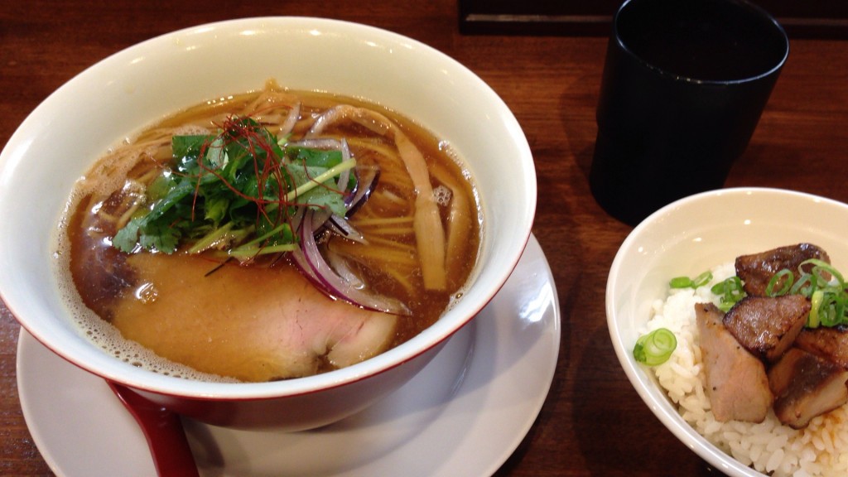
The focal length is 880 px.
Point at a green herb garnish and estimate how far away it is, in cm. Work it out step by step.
Pixel: (234, 194)
Edge pixels: (112, 239), (354, 161)
Size in the image = sqrt((354 - 112)^2 + (239 - 161)^2) = 254 px
Actual size: about 9.4 cm
Depth = focal length * actual size / size in the image = 880 * 9.4 / 254 = 32.6 cm
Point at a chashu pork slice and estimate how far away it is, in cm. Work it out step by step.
Pixel: (244, 320)
Edge pixels: (119, 300), (392, 340)
Size in the image = sqrt((392 - 119)^2 + (340 - 300)^2) = 276 px
Actual size: about 9.7 cm
Depth = focal length * actual size / size in the image = 880 * 9.7 / 276 = 30.9 cm
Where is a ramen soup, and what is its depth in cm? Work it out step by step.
Pixel: (267, 238)
Edge pixels: (64, 265), (478, 210)
Size in the image = sqrt((478 - 64)^2 + (265 - 210)^2) = 418 px
Actual size: about 15.5 cm
Depth = focal length * actual size / size in the image = 880 * 15.5 / 418 = 32.6 cm
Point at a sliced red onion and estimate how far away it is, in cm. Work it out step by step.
Pixel: (334, 278)
Edge pixels: (301, 245), (408, 314)
Size in the image = sqrt((408 - 301)^2 + (314 - 245)^2) = 127 px
Actual size: about 4.6 cm
Depth = focal length * actual size / size in the image = 880 * 4.6 / 127 = 31.9 cm
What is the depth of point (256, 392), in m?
0.248
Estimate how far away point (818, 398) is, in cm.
29.8
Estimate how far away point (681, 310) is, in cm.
35.0
